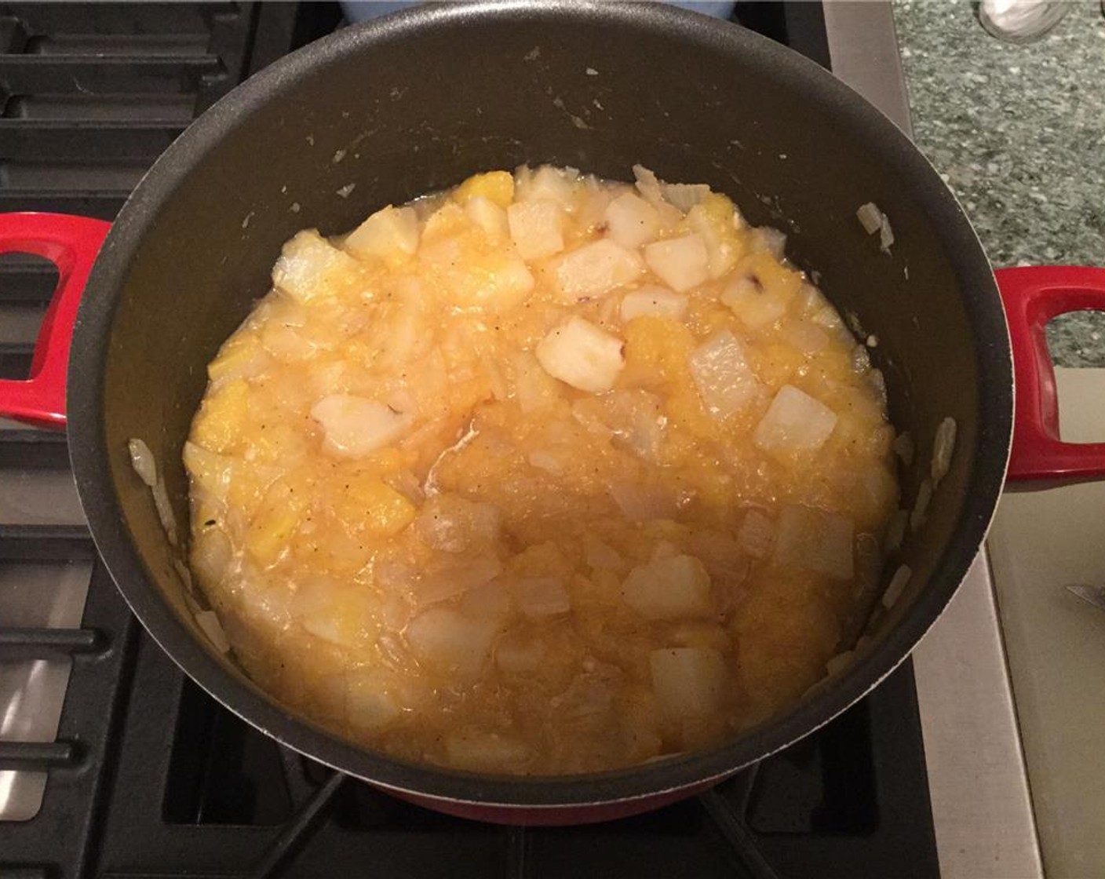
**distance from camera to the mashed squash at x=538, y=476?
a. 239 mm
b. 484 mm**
b

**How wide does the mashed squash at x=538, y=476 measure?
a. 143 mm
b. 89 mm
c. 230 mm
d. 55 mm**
c

